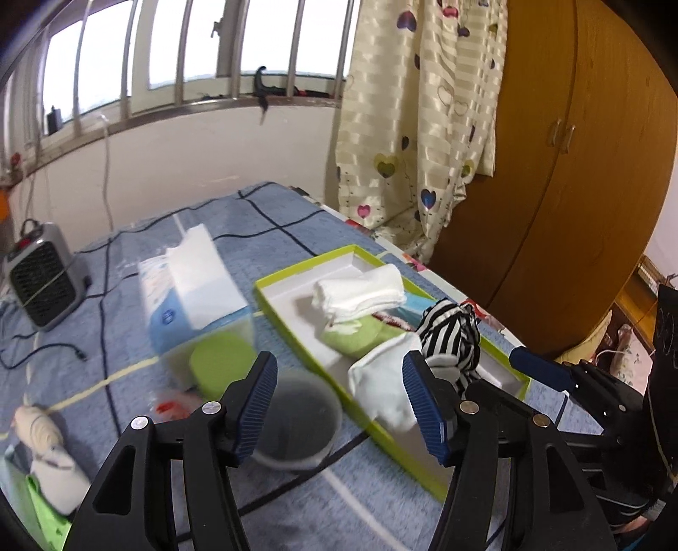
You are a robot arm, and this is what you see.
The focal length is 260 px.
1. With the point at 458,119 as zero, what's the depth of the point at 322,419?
Estimated -469 millimetres.
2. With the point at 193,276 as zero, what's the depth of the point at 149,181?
Estimated 256 millimetres.
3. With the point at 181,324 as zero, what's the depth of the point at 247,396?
Estimated -91 millimetres.
